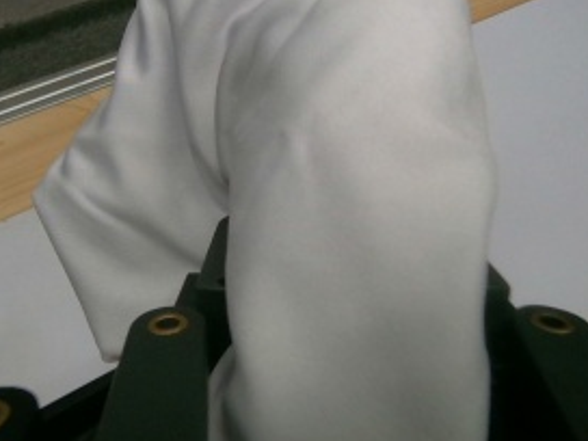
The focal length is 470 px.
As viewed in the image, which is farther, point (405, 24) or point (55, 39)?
point (55, 39)

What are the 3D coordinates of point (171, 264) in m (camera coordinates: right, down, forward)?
(-0.038, 0.014, 0.144)

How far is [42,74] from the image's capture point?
1.13 metres

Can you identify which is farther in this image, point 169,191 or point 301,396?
point 169,191

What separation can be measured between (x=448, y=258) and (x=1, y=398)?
0.218 ft

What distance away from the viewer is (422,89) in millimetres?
82

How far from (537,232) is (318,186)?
0.33 m

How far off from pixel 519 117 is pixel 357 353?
0.39 meters

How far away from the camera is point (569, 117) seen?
409 mm

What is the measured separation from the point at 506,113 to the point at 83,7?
4.017 ft

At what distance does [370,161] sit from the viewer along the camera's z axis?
0.256 ft

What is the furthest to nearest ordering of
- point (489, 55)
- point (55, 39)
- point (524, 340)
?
point (55, 39) > point (489, 55) > point (524, 340)

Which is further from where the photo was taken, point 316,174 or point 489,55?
point 489,55

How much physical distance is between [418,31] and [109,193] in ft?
0.33

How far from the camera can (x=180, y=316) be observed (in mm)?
75

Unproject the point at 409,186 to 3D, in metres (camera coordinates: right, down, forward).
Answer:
(0.019, -0.005, 0.077)

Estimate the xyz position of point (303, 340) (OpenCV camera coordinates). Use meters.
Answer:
(0.001, 0.018, 0.072)

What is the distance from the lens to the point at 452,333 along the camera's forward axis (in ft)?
0.23

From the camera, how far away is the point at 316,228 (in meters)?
0.08

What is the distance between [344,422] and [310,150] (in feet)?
0.14

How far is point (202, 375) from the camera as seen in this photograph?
0.203ft

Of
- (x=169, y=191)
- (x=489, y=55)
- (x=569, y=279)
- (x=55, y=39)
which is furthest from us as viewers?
(x=55, y=39)

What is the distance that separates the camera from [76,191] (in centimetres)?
14.5
